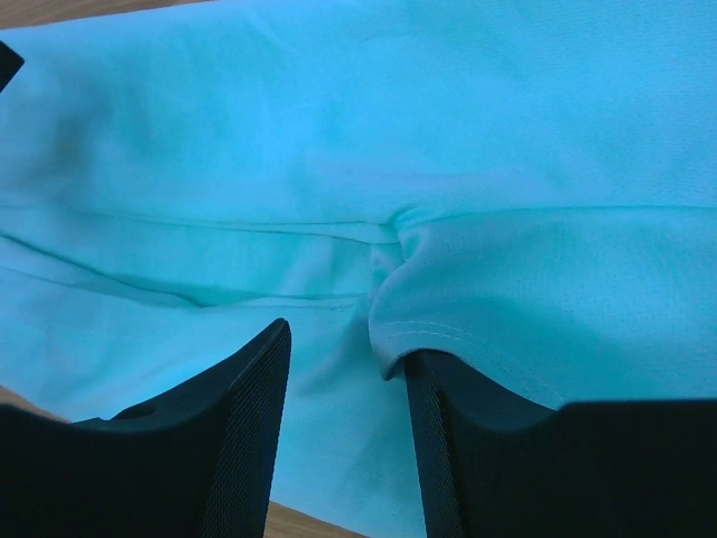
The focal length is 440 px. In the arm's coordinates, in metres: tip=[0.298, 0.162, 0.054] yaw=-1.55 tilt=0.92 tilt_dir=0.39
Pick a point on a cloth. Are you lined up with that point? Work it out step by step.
Cloth: pixel (474, 179)
Spot straight below the gripper: (361, 323)
Offset right in the image ≈ 0.038 m
Offset up in the image ≈ 0.052 m
Image right, in the arm's axes = (cos(yaw), sin(yaw)) = (cos(-1.55), sin(-1.55)) = (0.021, -1.000)
Image up, in the arm's axes = (-sin(yaw), cos(yaw)) = (1.000, 0.021)
Move = offset right × image right + offset up × image up = 0.038 × (0.021, -1.000) + 0.052 × (1.000, 0.021) = (0.053, -0.037) m
Goal = tip + move = (0.298, 0.162) + (0.053, -0.037) = (0.351, 0.125) m
Distance to move = √(0.053² + (-0.037)²) = 0.065 m
Lined up (within 0.02 m)? 0.065 ≥ 0.02, so no
